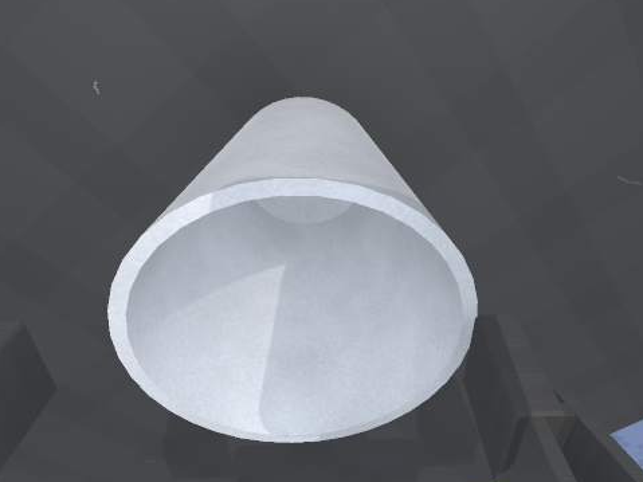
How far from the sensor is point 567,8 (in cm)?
12.7

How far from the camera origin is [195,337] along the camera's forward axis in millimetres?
107

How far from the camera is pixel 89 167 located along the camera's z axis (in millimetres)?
155

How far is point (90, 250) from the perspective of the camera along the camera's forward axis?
0.174 metres

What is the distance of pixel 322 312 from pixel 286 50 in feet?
0.268

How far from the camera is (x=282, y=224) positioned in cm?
16.1

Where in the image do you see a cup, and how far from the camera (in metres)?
(293, 286), 0.139 metres

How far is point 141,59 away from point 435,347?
4.71 inches

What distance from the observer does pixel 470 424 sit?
0.249 m

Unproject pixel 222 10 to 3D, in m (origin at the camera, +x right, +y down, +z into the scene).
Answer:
(-0.028, -0.067, 0.128)

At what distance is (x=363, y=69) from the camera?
0.449 feet

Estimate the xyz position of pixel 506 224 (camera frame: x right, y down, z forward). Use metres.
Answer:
(0.077, -0.007, 0.171)

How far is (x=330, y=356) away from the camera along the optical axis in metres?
0.119
